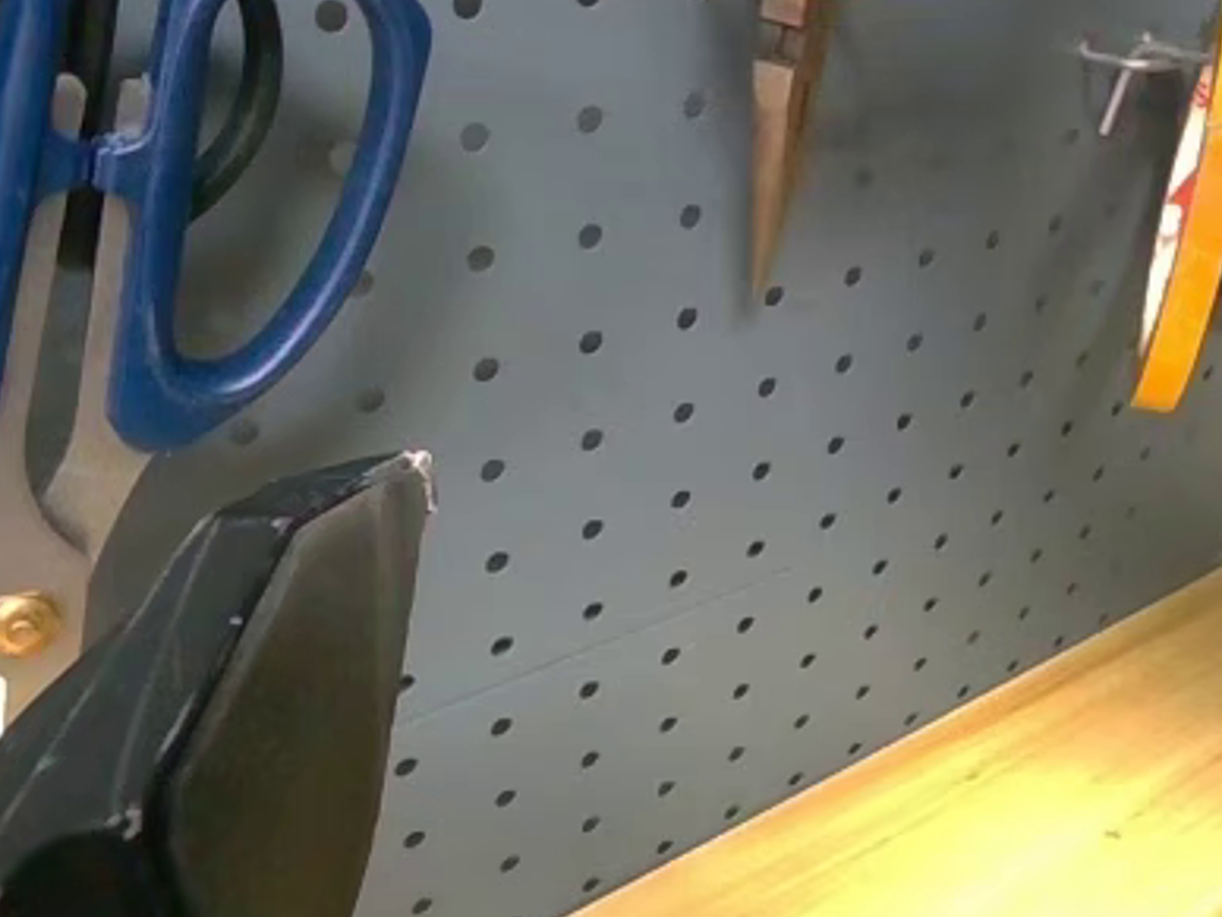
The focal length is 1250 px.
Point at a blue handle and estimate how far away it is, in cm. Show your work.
Location: (168, 398)
Opposite edges: (103, 139), (375, 239)
Size in the image = √((375 − 103)² + (239 − 139)²) = 290 px
Real size ≈ 3.8 cm
Distance = focal length × real size ÷ size in the image = 1250 × 3.8 ÷ 290 = 16.4 cm
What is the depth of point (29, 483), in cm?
17.7
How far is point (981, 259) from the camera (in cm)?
32.8
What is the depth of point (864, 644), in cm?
37.7
